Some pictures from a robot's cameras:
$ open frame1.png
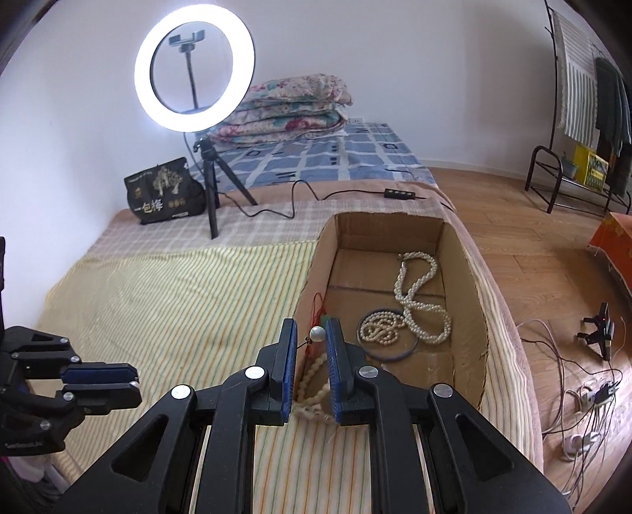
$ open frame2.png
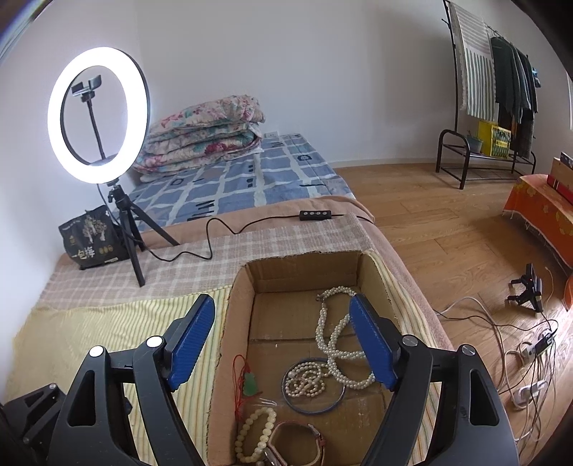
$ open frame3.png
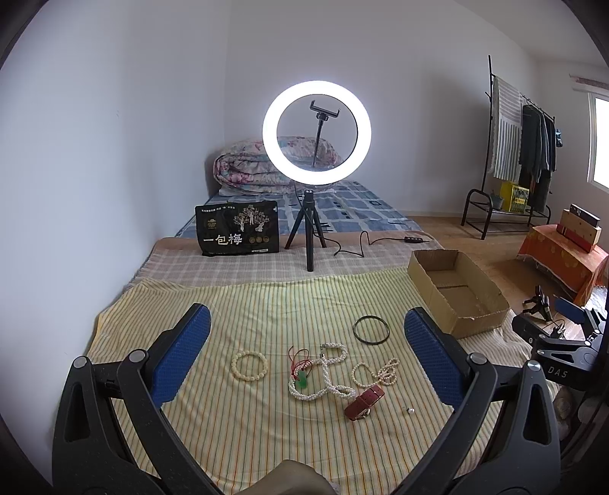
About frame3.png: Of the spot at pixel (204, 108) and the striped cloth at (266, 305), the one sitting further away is the spot at pixel (204, 108).
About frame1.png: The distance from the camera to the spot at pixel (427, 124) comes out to 1.295 m.
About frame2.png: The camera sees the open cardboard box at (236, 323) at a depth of 0.241 m.
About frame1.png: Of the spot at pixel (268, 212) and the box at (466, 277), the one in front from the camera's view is the box at (466, 277).
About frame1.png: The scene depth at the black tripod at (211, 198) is 0.446 m.
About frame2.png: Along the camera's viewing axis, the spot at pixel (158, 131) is 0.870 m out.
